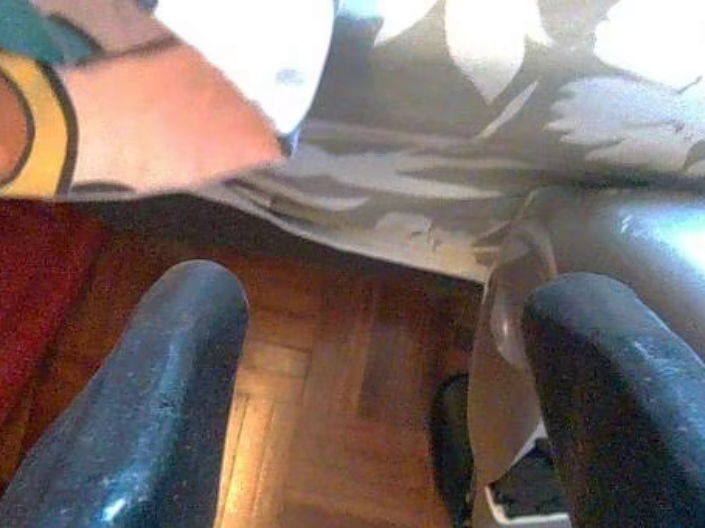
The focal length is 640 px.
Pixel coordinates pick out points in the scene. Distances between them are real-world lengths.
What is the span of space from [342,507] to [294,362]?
0.456 ft

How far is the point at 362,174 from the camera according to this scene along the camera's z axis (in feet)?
0.917

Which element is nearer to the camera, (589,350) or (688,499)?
(688,499)

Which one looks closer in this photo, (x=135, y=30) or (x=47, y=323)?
(x=135, y=30)

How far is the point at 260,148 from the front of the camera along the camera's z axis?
167mm

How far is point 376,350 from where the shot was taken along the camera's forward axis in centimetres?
59.2

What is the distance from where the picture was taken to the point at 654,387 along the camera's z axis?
6.8cm

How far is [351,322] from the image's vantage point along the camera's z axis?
59.7 centimetres

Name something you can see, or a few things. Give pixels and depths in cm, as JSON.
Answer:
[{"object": "parquet floor", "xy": [308, 519], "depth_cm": 56.9}]

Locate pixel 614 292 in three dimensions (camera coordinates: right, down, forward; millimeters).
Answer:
(38, 4, 90)

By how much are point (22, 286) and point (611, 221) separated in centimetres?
47.8

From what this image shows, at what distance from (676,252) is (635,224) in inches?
0.85

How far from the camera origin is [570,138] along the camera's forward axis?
0.223 metres

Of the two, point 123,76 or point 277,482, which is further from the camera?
point 277,482

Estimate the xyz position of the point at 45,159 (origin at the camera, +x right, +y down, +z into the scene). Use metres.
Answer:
(-0.098, -0.033, 0.196)

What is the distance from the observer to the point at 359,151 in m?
0.258

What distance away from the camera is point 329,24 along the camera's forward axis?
0.160m

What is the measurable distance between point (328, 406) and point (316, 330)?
0.237ft
